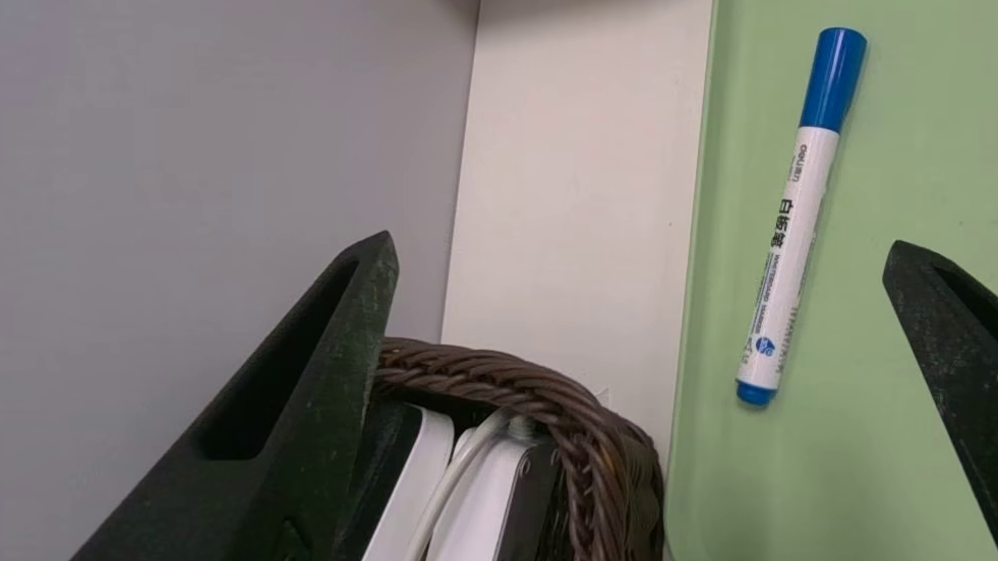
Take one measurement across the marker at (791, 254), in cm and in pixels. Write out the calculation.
Physical size ~ 14.4 cm
Endpoints: (755, 407), (846, 28)
Apparent size = sqrt((846 - 755)**2 + (407 - 28)**2) = 390 px
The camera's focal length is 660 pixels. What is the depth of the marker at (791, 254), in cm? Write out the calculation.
Distance from the camera = focal length * physical size / apparent size = 660 * 14.4 / 390 = 24.4 cm
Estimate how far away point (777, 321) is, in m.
0.243
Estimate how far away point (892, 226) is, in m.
0.237
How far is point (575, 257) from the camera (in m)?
0.328
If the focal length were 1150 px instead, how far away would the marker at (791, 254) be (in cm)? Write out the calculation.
Distance from the camera = focal length * physical size / apparent size = 1150 * 14.4 / 390 = 42.5 cm
